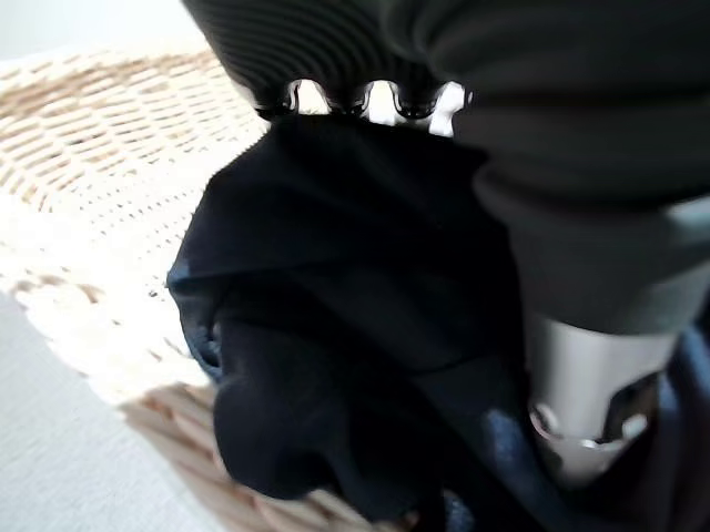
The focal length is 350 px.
[request] Distance from camera: which is greater, the point at 507,197 or the point at 388,67?
[reply] the point at 388,67
[request] depth from camera for the point at 612,308
(Unit: centimeters) No need to be exact.
[reply] 7 centimeters
[request] What's the depth to the point at 634,505? (Unit: centimeters) No need to be exact.
[reply] 11 centimeters
[request] Looking at this photo, what's the depth of the point at 214,251? (Unit: centimeters) No need to be exact.
[reply] 11 centimeters
[request] How far is the point at 546,259 from me, looking through this camera? (Unit: centimeters) No need to be exact.
[reply] 7 centimeters
[request] Find the depth of the point at 226,428. (Unit: centimeters) No need to be exact.
[reply] 10 centimeters
[request] Work out how far the point at 634,505 is from the point at 388,67. (Unit: centimeters) No need to be exact.
[reply] 15 centimeters
[request] Give me the direct distance from the point at 507,197 to the point at 612,308. (Unit: centimeters) No need to be exact.
[reply] 3 centimeters
